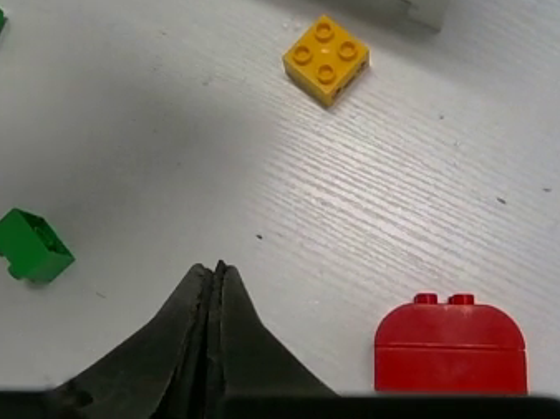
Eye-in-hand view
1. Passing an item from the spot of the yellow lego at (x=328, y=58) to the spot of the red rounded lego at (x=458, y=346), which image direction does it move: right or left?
Right
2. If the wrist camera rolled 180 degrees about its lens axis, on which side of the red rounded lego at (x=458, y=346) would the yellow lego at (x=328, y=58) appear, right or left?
Right
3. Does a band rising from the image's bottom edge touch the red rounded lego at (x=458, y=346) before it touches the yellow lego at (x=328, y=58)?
Yes
